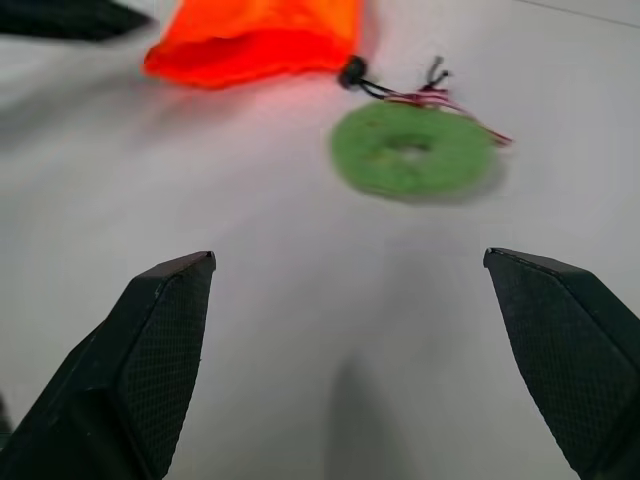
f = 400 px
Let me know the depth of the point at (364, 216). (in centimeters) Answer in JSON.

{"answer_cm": 18.4}

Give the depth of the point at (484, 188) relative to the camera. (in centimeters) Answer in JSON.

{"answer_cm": 18.4}

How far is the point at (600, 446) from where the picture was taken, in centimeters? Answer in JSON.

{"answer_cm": 6.2}

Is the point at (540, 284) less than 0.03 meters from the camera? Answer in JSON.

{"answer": false}

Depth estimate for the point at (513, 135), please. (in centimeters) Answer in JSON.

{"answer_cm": 20.4}

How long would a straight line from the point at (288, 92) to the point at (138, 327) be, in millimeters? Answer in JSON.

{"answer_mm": 219}

